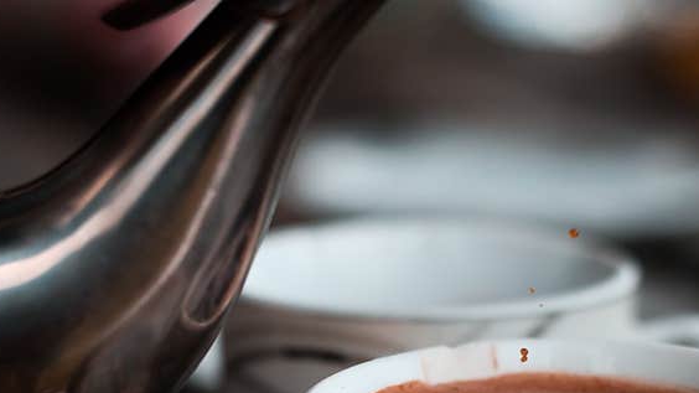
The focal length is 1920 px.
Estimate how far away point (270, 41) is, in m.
0.325
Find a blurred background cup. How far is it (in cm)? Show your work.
Position in the image: (409, 310)
Endpoints: (223, 366), (628, 258)
Span in pixels = √((628 - 223)² + (366 - 258)²) = 419 px
Actual span ≈ 9.2 cm
Depth = focal length × actual span / span in pixels = 1920 × 9.2 / 419 = 42.2 cm
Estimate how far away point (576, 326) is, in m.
0.398
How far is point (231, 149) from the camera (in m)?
0.327
